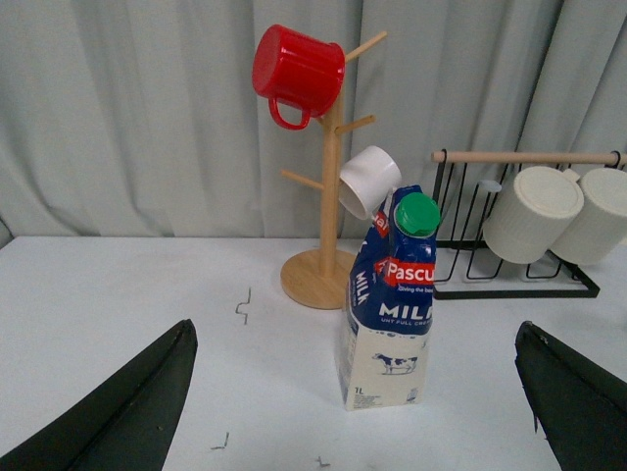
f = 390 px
If I put my fingers on the left side of the green cap at 416,210, from the camera's view, are they between the green cap at 416,210 and the cup? Answer: yes
If a ripple spread out evenly in all directions from the camera, which object would it pass second, the wooden mug tree or the cup? Answer: the wooden mug tree
If the cup and the wooden mug tree swapped places, would the cup look smaller to the camera afterward? Answer: yes
Looking from the camera, on which side of the green cap at 416,210 would you find the cup, right or left? Answer: left
Turn the image a quarter turn counterclockwise. Which of the green cap at 416,210 or the cup would then be further left? Answer: the cup
